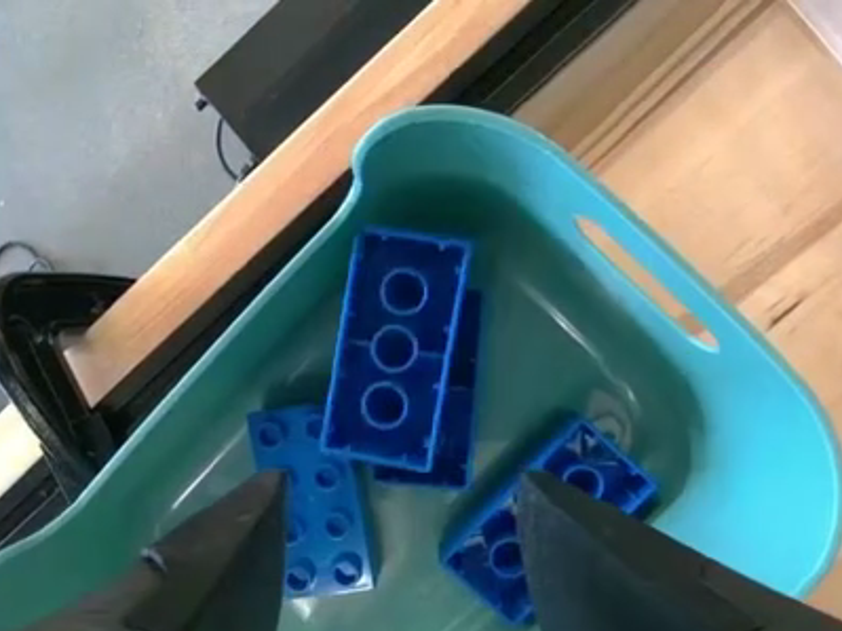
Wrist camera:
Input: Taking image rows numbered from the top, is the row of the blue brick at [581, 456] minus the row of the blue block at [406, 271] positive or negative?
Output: Positive.
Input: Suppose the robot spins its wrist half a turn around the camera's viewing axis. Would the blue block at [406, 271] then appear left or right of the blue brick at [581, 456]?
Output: Right.
